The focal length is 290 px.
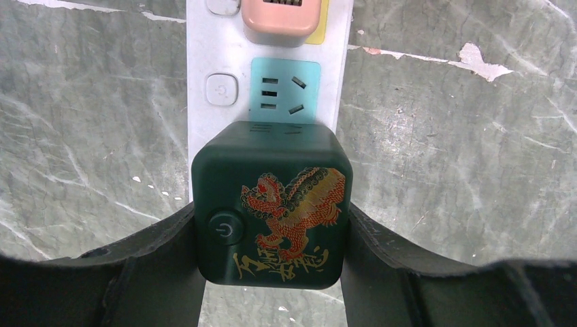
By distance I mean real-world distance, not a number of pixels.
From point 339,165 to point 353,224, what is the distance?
2.3 cm

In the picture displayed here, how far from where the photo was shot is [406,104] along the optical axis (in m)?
0.177

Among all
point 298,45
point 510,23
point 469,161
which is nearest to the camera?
point 298,45

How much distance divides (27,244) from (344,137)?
241 millimetres

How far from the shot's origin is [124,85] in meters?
0.177

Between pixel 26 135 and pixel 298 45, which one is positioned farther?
pixel 26 135

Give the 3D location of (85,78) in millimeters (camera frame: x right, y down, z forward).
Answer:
(-123, -52, 176)

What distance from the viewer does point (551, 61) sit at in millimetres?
168

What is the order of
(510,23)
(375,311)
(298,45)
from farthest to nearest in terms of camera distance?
(510,23), (298,45), (375,311)

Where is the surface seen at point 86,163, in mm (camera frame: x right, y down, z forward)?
(-133, -1, 193)

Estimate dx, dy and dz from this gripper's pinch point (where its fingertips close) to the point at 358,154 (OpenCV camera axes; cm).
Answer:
(5.1, -2.4, 3.9)

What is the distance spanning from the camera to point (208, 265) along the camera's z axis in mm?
110

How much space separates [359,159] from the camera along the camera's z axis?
189 millimetres

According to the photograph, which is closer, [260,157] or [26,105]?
[260,157]

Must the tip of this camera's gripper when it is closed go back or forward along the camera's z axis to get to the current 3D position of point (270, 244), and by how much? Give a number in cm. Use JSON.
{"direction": "back", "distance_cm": 4.4}

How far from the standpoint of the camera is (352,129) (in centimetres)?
18.3

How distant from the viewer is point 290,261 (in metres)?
0.108

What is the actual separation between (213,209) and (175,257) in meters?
0.019

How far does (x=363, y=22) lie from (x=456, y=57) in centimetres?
5.8

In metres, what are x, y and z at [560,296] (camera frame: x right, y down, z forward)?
(0.030, 0.014, 0.032)

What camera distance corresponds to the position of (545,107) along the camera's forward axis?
0.176 metres

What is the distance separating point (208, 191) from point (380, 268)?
60mm

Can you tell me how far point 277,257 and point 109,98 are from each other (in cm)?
14.9

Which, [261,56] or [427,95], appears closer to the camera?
[261,56]

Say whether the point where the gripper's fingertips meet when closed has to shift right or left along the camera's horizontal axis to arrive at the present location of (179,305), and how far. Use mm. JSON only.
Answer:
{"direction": "left", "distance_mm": 30}

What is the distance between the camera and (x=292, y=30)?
0.096m

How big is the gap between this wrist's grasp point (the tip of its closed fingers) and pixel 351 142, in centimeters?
6.7
